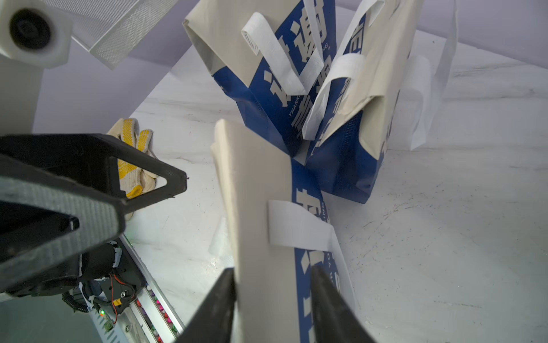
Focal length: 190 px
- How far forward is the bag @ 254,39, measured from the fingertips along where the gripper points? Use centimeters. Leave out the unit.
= 17.7
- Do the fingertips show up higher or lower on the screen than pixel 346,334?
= higher
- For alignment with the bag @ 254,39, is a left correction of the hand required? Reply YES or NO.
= YES
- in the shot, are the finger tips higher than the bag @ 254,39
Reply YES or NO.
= NO
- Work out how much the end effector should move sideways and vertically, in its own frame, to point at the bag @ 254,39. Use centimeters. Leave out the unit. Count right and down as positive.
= [-2.0, -11.0]
